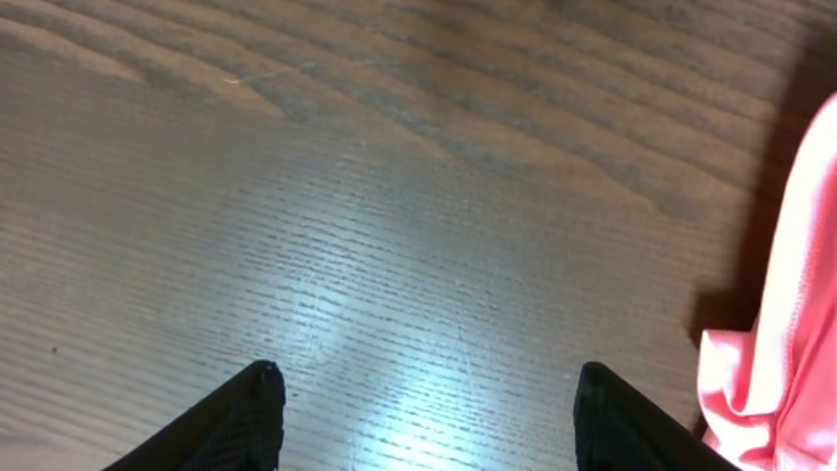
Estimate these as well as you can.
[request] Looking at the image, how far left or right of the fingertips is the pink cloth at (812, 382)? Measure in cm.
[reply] Right 14.1 centimetres
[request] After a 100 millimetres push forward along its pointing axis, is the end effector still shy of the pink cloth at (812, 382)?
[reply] No
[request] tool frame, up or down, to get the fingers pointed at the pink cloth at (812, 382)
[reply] Down
